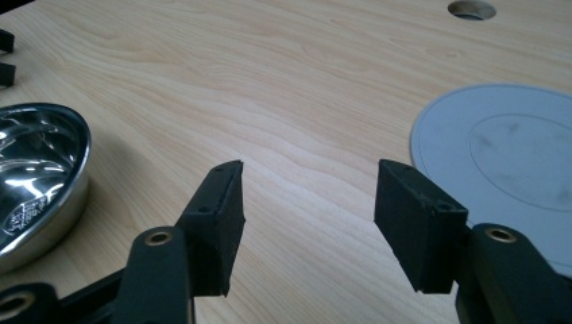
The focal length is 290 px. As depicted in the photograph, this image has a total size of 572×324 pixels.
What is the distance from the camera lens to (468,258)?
0.068m

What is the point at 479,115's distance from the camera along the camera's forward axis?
0.229 metres

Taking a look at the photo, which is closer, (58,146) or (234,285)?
(234,285)

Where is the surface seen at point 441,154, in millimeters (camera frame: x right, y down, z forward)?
(112, -5, 209)

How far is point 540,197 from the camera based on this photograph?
0.602 ft

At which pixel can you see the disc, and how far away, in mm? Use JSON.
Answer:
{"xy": [502, 162], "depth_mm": 201}

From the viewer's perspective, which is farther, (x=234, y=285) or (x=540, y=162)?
(x=540, y=162)

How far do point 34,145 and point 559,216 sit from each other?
0.362m

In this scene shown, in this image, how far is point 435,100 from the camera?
24.3 centimetres

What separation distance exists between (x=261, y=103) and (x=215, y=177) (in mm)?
180

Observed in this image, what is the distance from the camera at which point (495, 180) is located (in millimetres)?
193

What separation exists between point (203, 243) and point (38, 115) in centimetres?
22.2

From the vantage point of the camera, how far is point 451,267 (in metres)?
0.073

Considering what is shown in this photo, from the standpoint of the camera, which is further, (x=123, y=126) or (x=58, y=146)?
(x=123, y=126)

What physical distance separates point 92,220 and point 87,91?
159 mm

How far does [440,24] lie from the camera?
31.5 cm

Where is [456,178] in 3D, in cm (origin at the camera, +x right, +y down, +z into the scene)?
(11.5, 1.2, 19.7)

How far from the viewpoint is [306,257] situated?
175 millimetres
